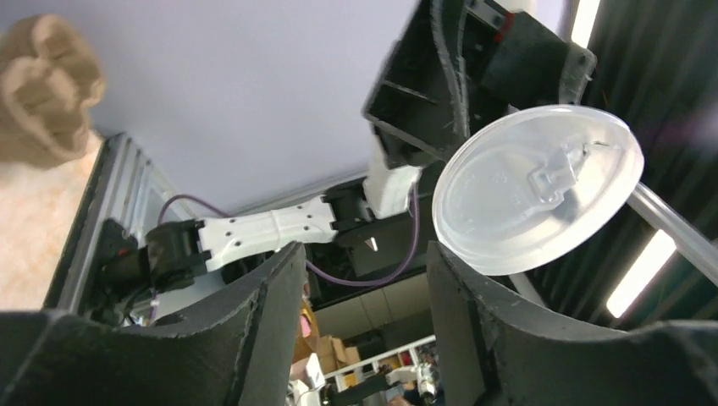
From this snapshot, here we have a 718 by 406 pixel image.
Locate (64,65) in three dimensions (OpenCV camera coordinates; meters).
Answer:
(-0.418, -0.192, 0.503)

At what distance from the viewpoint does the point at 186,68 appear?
649 mm

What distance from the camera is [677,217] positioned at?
0.677 m

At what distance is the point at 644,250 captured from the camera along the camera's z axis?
111.18 inches

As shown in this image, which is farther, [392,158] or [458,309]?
[392,158]

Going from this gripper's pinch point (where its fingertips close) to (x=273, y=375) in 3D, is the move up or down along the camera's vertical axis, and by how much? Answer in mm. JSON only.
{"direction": "down", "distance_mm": 32}

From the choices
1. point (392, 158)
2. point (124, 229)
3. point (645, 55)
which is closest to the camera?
point (392, 158)

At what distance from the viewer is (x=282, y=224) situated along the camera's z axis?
54.1cm

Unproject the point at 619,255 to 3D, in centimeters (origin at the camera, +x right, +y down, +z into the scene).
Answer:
(227.1, 47.1, 323.5)

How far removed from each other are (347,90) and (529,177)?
650mm

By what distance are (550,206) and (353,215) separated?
0.412m

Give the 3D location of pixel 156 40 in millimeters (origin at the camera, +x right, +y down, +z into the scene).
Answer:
(-347, -271, 602)

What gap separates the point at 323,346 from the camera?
11.048 feet

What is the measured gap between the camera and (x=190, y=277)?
495 mm

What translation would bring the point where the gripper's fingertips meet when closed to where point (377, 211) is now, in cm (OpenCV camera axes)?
(1.9, -0.6, 41.2)

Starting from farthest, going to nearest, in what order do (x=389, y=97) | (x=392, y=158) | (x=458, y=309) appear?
(x=392, y=158) > (x=389, y=97) > (x=458, y=309)

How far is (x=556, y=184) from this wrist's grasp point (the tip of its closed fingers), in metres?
0.098

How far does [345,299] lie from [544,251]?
451.2 cm

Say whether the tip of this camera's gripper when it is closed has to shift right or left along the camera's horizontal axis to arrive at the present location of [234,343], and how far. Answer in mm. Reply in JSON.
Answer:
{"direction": "left", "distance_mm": 27}

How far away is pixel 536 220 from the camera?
0.188 m

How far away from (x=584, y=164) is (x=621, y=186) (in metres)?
0.019

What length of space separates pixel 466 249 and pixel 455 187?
38mm

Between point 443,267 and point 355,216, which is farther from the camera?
point 355,216

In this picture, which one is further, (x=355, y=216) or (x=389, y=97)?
(x=355, y=216)

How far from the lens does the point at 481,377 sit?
8.7cm

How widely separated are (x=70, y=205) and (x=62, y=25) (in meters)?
0.240

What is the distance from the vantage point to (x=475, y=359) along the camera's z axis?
91 mm
